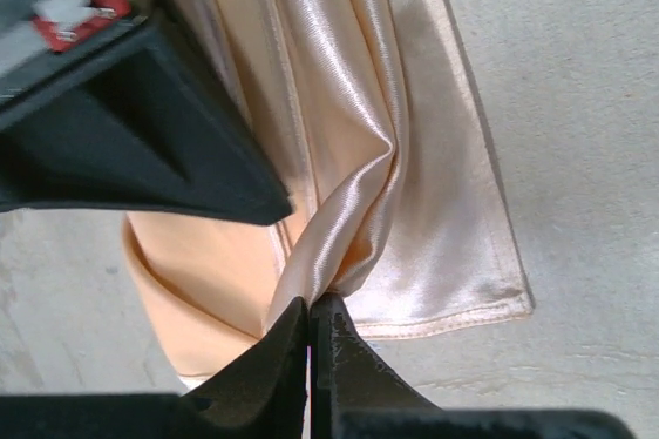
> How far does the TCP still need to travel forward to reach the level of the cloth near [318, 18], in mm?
Approx. 74 mm.
